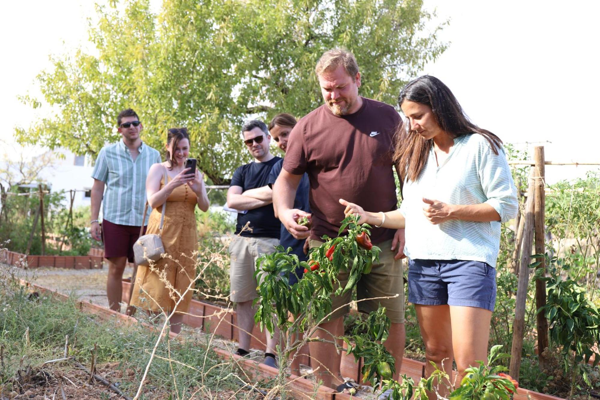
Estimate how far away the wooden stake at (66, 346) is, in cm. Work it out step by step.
Edge pixels: (66, 334), (65, 357)
True size ≈ 13.0 cm
Apparent size = √((66 − 65)² + (357 − 334)²) = 23 px
Focal length ≈ 600 px
Distance from the camera = focal length × true size / apparent size = 600 × 13.0 / 23 = 339.1 cm
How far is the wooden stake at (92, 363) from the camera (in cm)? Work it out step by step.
Edge pixels: (94, 343), (91, 381)
True size ≈ 19.8 cm
Apparent size = √((94 − 91)² + (381 − 343)²) = 38 px
Distance from the camera = focal length × true size / apparent size = 600 × 19.8 / 38 = 312.6 cm
